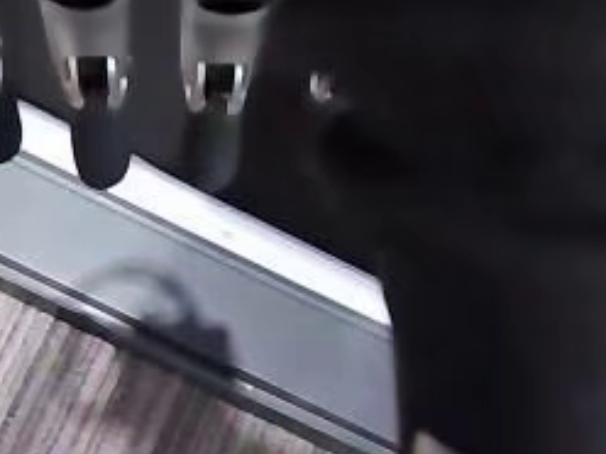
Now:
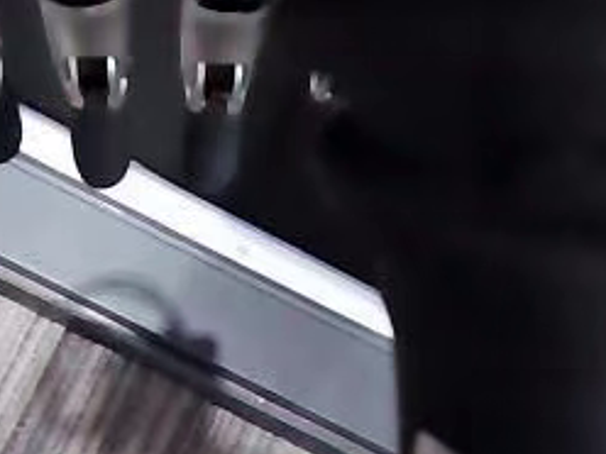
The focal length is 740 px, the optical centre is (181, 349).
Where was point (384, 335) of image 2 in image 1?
[385, 325]
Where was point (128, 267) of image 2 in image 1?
[111, 254]
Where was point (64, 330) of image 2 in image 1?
[53, 320]
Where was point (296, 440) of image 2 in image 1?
[293, 429]
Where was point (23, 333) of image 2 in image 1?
[11, 323]
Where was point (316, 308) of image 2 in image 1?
[305, 293]
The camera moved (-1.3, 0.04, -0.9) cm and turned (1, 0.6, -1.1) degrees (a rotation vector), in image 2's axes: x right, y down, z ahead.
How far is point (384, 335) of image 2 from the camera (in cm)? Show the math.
In image 1: (385, 325)
Lens distortion: small
Corrected for the turn = (385, 325) rotated by (-1, -0.6, 1.1) degrees = (377, 342)
Shift in x = 377 - 384 = -7 px, too small to triangulate
Depth ≈ 46.1 cm
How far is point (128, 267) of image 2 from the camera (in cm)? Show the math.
In image 1: (111, 254)
Lens distortion: small
Corrected for the turn = (111, 254) rotated by (-1, -0.6, 1.1) degrees = (105, 266)
Shift in x = 105 - 128 = -23 px
Pixels from centre = 105 - 181 = -76 px
Depth = (focal length × move right - pixels from centre × move ahead) / shift = (740 × (-1.3) - (-76) × (-0.9)) / (-23) = (-962 - 68.4) / (-23) = -1030.4 / (-23) = 44.8 cm
